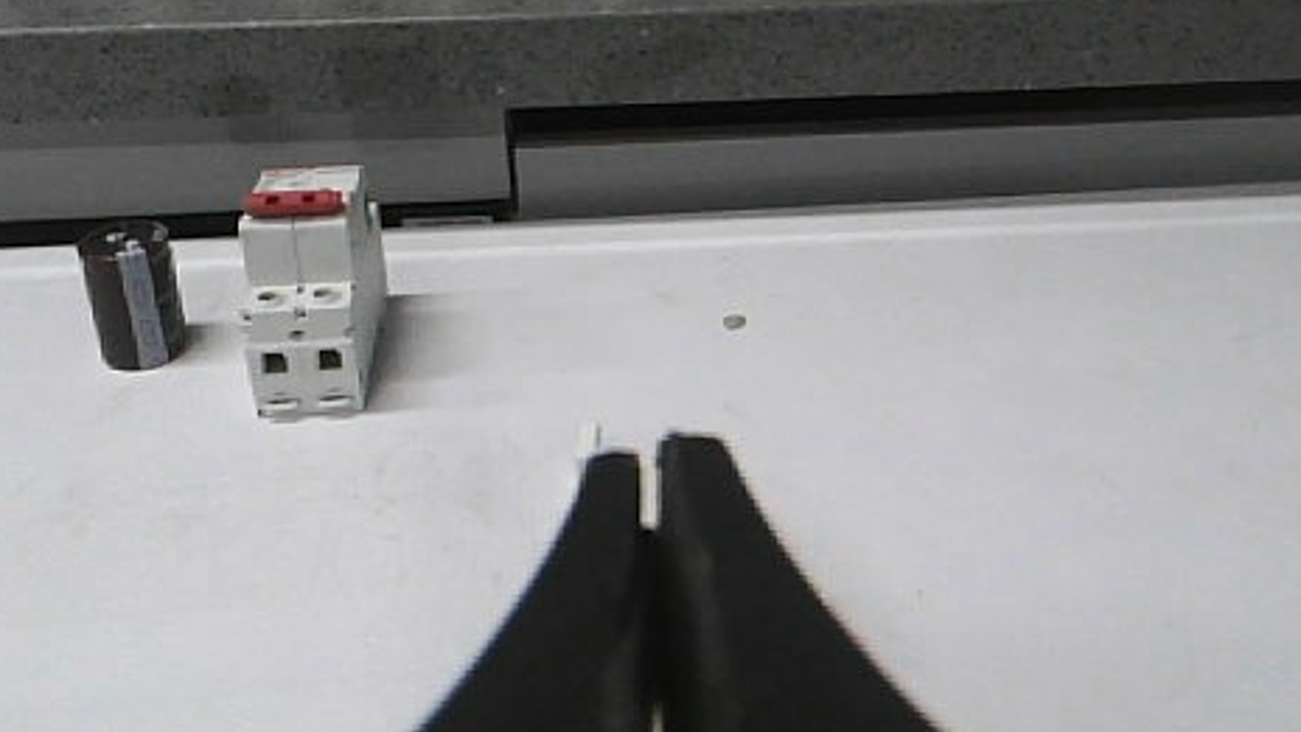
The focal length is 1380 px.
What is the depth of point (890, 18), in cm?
55.1
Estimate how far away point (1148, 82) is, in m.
0.569
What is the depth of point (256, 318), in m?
0.441
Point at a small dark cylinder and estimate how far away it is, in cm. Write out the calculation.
Location: (130, 276)
Edges: (118, 223), (151, 366)
Size in the image = √((151 − 118)² + (366 − 223)²) = 147 px
Physical size ≈ 5.1 cm
Depth = focal length × physical size ÷ size in the image = 1380 × 5.1 ÷ 147 = 47.9 cm
